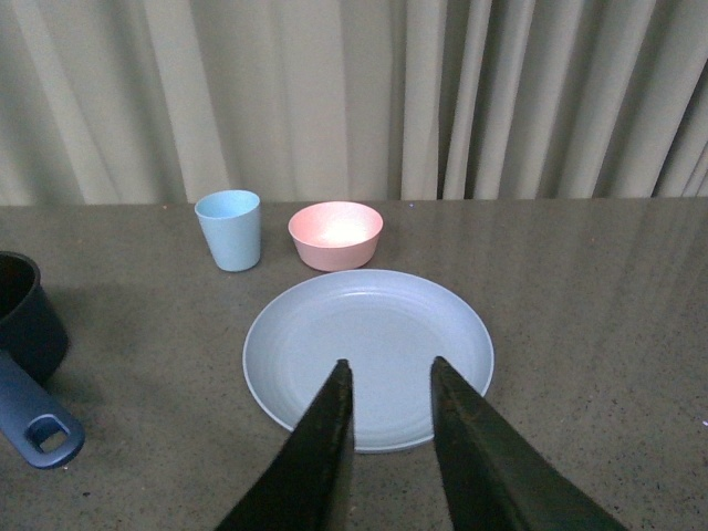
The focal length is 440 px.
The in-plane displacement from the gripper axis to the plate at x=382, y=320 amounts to 2cm to the right and 21cm down.
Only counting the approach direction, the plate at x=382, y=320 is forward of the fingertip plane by 30cm.
